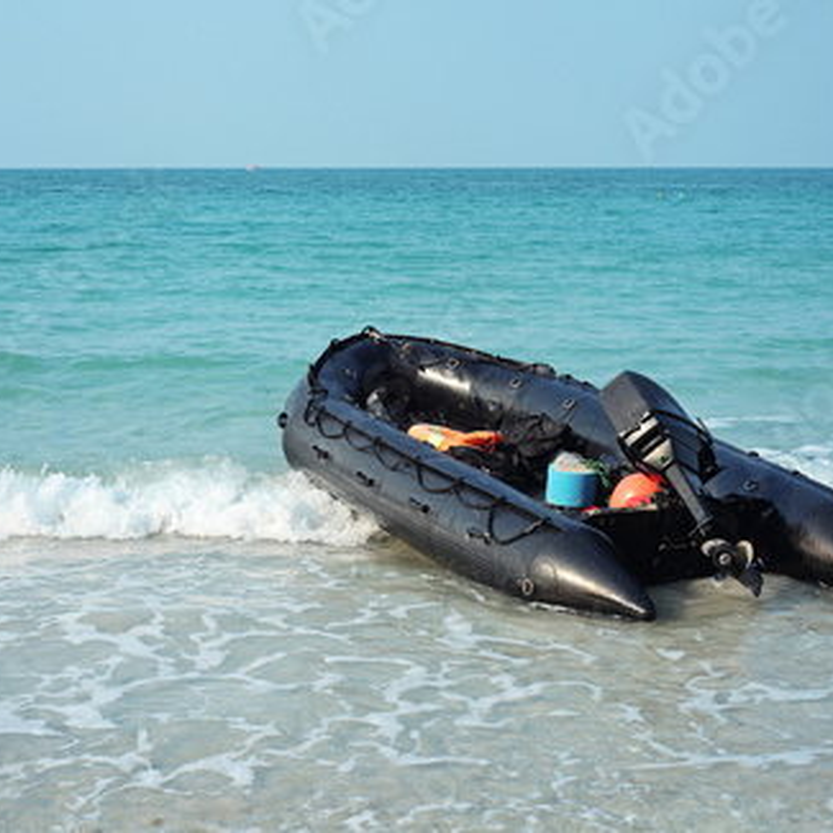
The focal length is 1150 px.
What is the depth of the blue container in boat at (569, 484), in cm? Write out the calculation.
Edges: (572, 452), (572, 509)
Physical size ≈ 31.0 cm
Size in pixels = 509 − 452 = 57 px
Distance = focal length × physical size ÷ size in pixels = 1150 × 31.0 ÷ 57 = 625.4 cm
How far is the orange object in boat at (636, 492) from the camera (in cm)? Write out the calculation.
Edges: (610, 494), (665, 489)
Physical size ≈ 29.1 cm
Size in pixels = √((665 − 610)² + (494 − 489)²) = 55 px
Distance = focal length × physical size ÷ size in pixels = 1150 × 29.1 ÷ 55 = 608.5 cm
